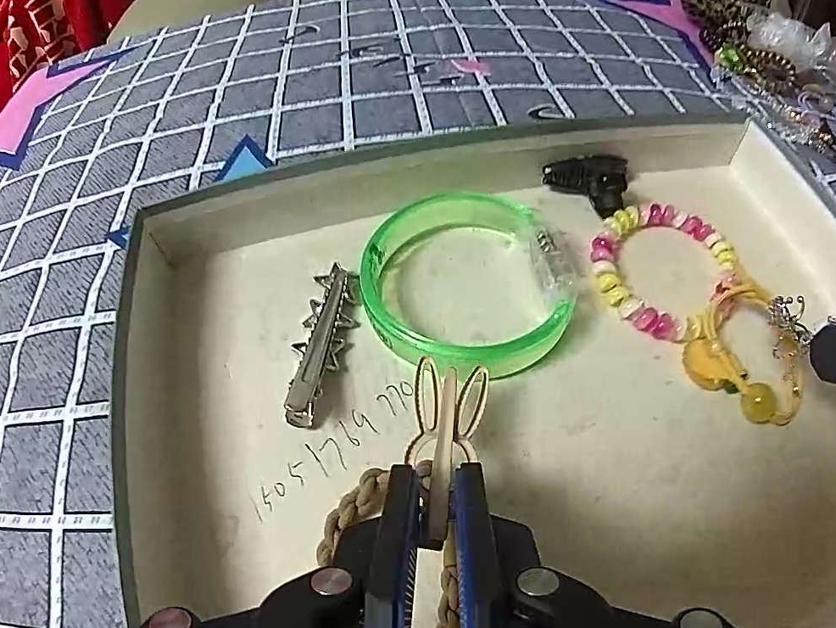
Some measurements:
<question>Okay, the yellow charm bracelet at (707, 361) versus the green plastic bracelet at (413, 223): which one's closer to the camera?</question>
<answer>the yellow charm bracelet</answer>
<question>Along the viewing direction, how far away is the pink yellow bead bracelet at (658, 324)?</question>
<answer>7.0 inches</answer>
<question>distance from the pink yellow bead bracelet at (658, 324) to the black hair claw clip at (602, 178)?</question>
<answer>3.0 inches</answer>
